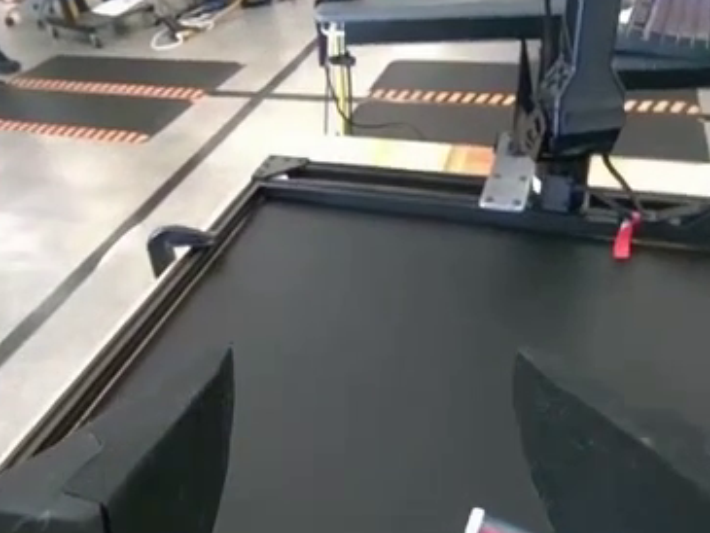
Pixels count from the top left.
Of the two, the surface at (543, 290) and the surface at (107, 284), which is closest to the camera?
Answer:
the surface at (543, 290)
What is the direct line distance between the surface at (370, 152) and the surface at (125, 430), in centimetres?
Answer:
around 81.4 centimeters
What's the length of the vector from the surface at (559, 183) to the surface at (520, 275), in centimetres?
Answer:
around 11.7 centimeters
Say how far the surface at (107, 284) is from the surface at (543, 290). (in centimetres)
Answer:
around 170.5 centimeters
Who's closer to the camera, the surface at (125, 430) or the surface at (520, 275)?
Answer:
the surface at (125, 430)
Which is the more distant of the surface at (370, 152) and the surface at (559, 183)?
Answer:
the surface at (370, 152)
